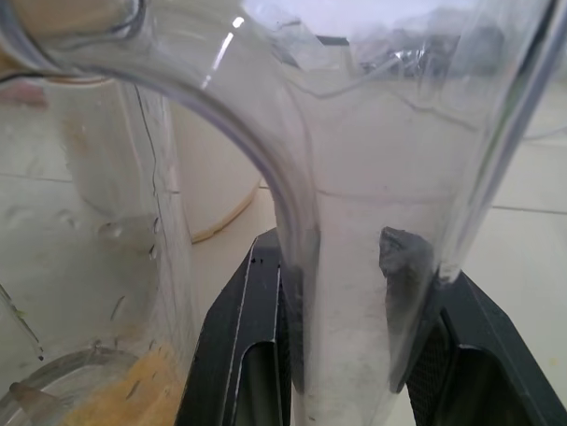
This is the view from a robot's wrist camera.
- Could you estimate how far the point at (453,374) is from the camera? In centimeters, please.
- It's 6.1 cm away.
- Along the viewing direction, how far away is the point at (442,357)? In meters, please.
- About 0.063 m from the camera.
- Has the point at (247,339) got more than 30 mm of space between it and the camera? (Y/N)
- Y
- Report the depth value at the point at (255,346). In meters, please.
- I'd say 0.059 m.
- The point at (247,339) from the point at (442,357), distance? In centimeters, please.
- About 3.3 cm.
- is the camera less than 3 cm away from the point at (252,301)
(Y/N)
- N
